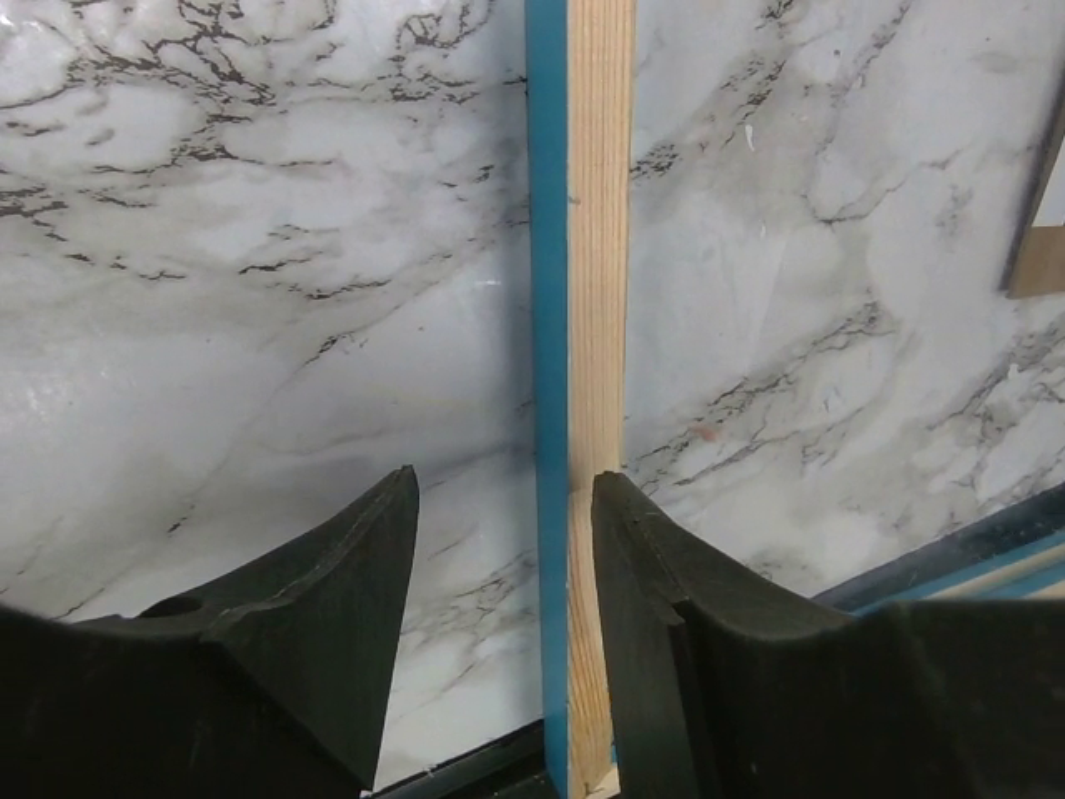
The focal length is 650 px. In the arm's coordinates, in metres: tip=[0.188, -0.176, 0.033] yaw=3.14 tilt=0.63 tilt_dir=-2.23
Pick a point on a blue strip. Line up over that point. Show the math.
Blue strip: pixel (553, 598)
Spot straight below the gripper: (477, 451)
Offset right in the image ≈ 0.018 m
Offset up in the image ≈ -0.045 m
Image right, in the arm's axes = (cos(yaw), sin(yaw)) = (cos(3.14), sin(3.14)) = (-1.000, 0.002)
Image up, in the arm's axes = (-sin(yaw), cos(yaw)) = (-0.002, -1.000)
Move = offset right × image right + offset up × image up = 0.018 × (-1.000, 0.002) + (-0.045) × (-0.002, -1.000) = (-0.018, 0.045) m
New position = tip + move = (0.188, -0.176) + (-0.018, 0.045) = (0.170, -0.131) m
Length of the move = √((-0.018)² + 0.045²) = 0.048 m
Lined up before the move (within 0.02 m)? 0.048 ≥ 0.02, so no
